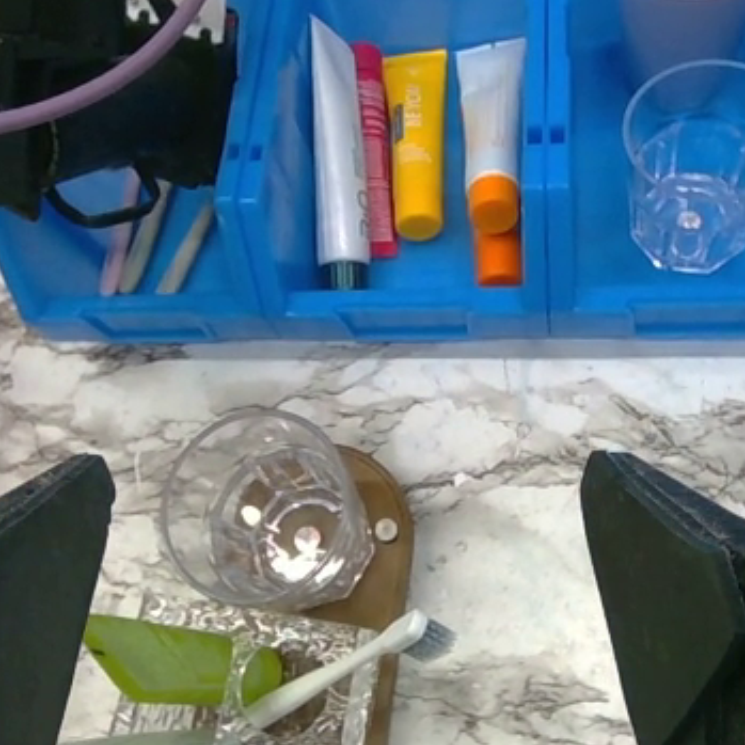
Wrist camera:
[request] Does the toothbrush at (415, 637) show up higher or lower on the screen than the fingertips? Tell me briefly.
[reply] The toothbrush at (415, 637) is lower in the camera image.
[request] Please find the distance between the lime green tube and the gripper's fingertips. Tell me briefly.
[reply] 0.189 meters in a straight line.
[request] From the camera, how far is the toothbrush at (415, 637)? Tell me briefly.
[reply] Depth: 0.261 meters.
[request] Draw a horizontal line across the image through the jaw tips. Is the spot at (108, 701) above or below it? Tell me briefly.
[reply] In the image, the spot at (108, 701) is below the jaw tips.
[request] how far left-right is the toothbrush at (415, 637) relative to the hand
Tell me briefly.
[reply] About 0.017 meters to the right, I think.
